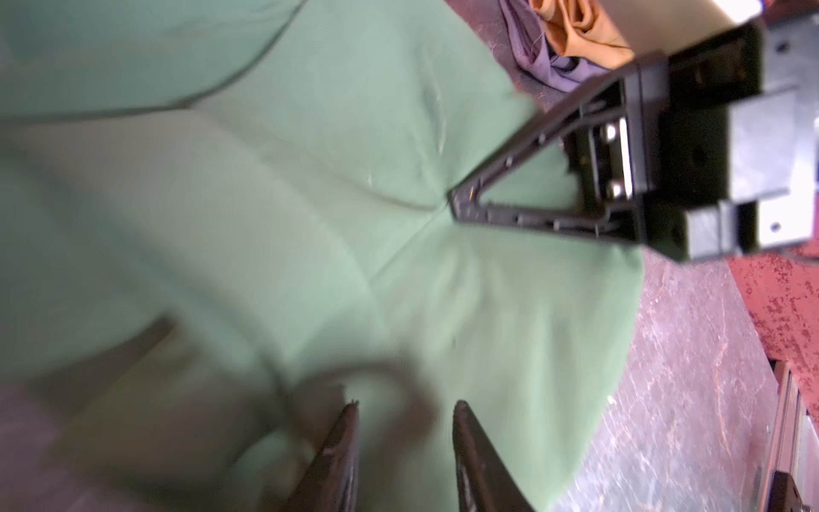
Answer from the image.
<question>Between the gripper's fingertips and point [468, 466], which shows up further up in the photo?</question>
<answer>the gripper's fingertips</answer>
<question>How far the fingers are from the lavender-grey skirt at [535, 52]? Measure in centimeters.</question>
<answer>27</answer>
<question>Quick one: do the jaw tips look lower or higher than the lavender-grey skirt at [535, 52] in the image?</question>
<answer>lower</answer>
